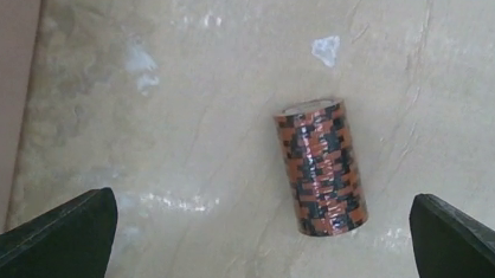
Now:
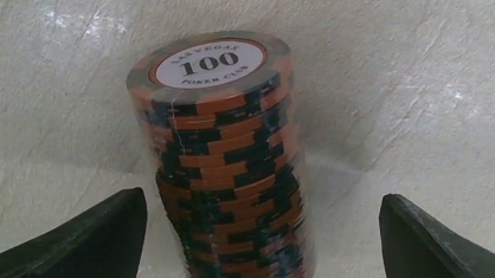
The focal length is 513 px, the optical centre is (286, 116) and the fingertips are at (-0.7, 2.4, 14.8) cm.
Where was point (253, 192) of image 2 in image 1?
[330, 157]
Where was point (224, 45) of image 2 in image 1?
[313, 102]
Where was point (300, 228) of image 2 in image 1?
[356, 187]
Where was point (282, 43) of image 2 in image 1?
[340, 98]
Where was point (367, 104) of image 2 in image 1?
[387, 134]
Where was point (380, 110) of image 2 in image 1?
[396, 137]
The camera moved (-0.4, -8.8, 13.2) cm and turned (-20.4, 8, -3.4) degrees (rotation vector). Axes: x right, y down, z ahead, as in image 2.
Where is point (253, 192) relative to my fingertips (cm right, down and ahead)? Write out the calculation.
Match in image 1: (330, 157)
Lens distortion: small
With the camera's turn undone = (330, 157) rotated by (20.4, -8, 3.4) degrees = (261, -29)
Parallax in y = -29 - 192 = -221 px
Pixels from centre = -29 - 116 = -145 px
Depth = (focal length * move down - pixels from centre * move ahead) / parallax = (513 * (-8.8) - (-145) * 13.2) / (-221) = (-4514.4 - (-1914)) / (-221) = -2600.4 / (-221) = 11.8 cm
Right of the camera = (x - centre x) * depth / focal length = (253 - 286) * 11.8 / 513 = -0.8 cm
Down from the camera = (y - centre y) * depth / focal length = (192 - 116) * 11.8 / 513 = 1.7 cm
From the fingertips = (right, down, depth) - fingertips = (-0.8, 1.7, 11.8) - (-0.7, 2.4, 14.8) = (-0.1, -0.7, -3.0) cm
Between the fingers? no
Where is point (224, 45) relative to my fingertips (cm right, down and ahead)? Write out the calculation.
Match in image 1: (313, 102)
Lens distortion: small
With the camera's turn undone = (313, 102) rotated by (20.4, -8, 3.4) degrees = (246, -92)
Parallax in y = -92 - 45 = -137 px
Pixels from centre = -92 - 116 = -208 px
Depth = (focal length * move down - pixels from centre * move ahead) / parallax = (513 * (-8.8) - (-208) * 13.2) / (-137) = (-4514.4 - (-2745.6)) / (-137) = -1768.8 / (-137) = 12.9 cm
Right of the camera = (x - centre x) * depth / focal length = (224 - 286) * 12.9 / 513 = -1.6 cm
Down from the camera = (y - centre y) * depth / focal length = (45 - 116) * 12.9 / 513 = -1.8 cm
From the fingertips = (right, down, depth) - fingertips = (-1.6, -1.8, 12.9) - (-0.7, 2.4, 14.8) = (-0.9, -4.2, -1.9) cm
Between the fingers? no
